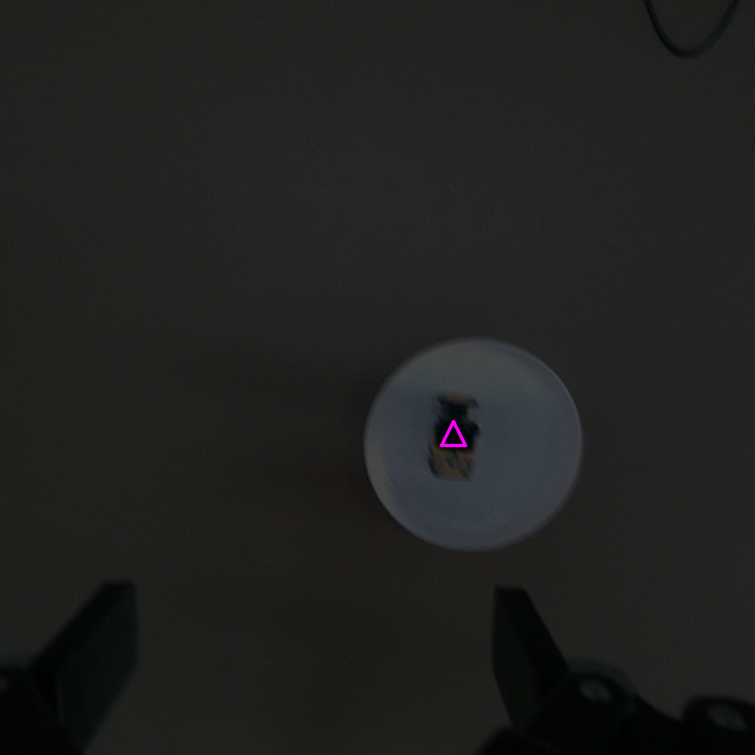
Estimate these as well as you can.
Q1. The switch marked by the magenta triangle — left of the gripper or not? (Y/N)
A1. N

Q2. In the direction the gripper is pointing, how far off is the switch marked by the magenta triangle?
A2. 33.7 cm

